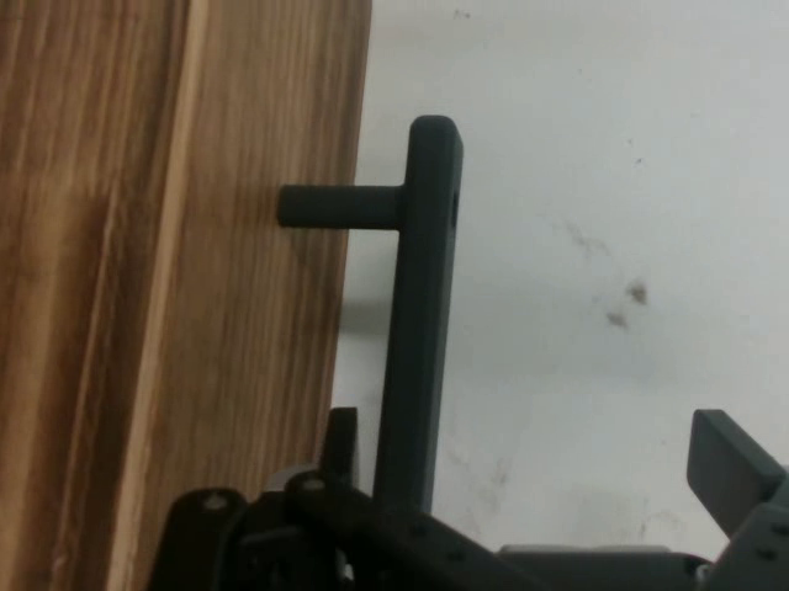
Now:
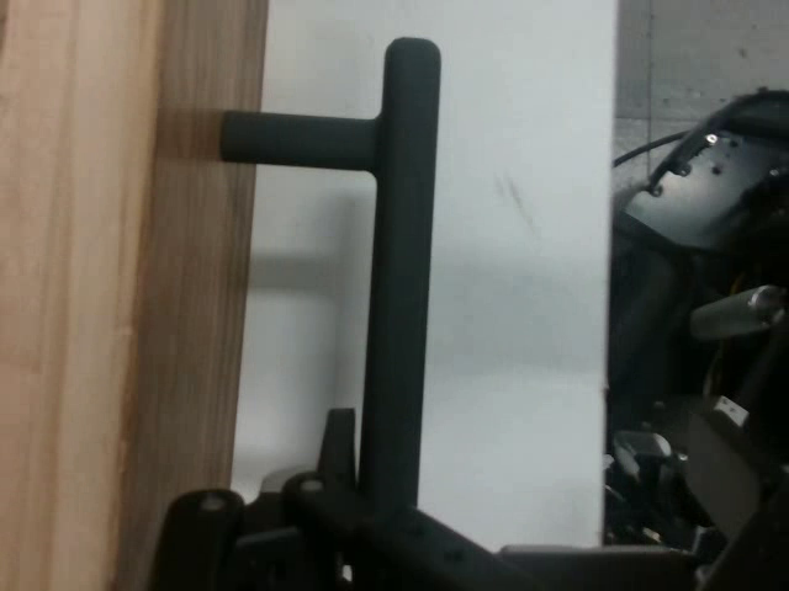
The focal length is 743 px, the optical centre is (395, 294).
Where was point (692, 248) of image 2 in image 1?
out of view
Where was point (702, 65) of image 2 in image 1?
out of view
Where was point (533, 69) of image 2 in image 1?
out of view
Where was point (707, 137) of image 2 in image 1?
out of view
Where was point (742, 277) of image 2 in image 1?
out of view
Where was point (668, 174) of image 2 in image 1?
out of view
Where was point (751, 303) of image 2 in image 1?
out of view
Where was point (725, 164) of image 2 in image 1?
out of view
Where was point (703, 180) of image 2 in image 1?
out of view
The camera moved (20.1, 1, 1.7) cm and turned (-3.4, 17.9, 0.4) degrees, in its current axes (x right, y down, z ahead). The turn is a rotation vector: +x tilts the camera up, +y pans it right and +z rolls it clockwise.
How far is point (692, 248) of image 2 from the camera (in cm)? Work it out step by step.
In image 1: out of view, so can't triangulate
Depth by eye ≈ 102.8 cm
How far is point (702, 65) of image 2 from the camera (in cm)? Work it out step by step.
In image 1: out of view, so can't triangulate
Depth by eye ≈ 140.4 cm
